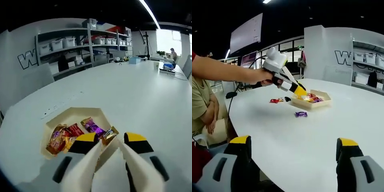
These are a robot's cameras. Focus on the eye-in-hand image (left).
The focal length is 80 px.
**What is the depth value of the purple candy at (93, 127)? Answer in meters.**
0.205 meters

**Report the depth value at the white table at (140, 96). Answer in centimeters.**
33.1 centimeters

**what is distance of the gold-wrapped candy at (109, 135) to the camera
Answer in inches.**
6.4 inches

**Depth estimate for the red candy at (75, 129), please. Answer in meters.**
0.212 meters

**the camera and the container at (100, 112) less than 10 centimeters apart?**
no

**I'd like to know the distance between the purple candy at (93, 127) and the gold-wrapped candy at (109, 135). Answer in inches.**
2.1 inches

